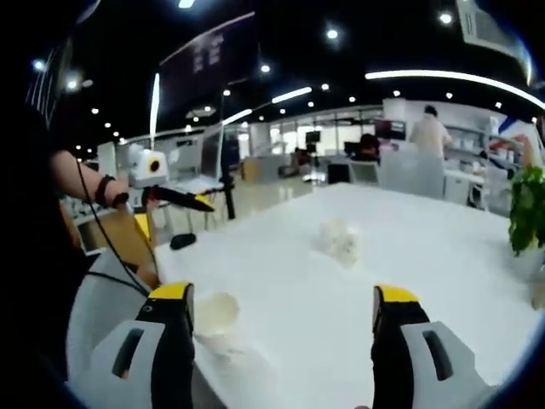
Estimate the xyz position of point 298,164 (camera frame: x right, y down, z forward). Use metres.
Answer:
(0.525, -1.301, 5.313)

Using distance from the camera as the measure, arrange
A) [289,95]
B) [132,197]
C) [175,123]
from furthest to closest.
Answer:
[175,123] > [289,95] > [132,197]

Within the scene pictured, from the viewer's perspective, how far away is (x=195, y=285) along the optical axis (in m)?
0.352

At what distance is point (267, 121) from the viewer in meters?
5.300

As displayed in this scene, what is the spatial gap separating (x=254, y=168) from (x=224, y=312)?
5196 millimetres

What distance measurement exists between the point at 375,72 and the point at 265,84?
8.504 ft

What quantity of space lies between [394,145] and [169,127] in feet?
20.058

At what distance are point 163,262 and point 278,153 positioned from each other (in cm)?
511.5

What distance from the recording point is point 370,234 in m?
0.515

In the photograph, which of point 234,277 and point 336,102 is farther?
point 336,102

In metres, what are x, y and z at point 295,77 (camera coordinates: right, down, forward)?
(0.327, -3.007, 3.415)

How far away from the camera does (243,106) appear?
4915mm

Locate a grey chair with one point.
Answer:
(102,315)

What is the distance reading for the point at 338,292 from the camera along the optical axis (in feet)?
1.026

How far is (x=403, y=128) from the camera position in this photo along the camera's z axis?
2.267 m

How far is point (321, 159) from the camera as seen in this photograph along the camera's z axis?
16.289 ft

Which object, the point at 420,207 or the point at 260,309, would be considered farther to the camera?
the point at 420,207

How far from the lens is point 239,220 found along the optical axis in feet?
2.349
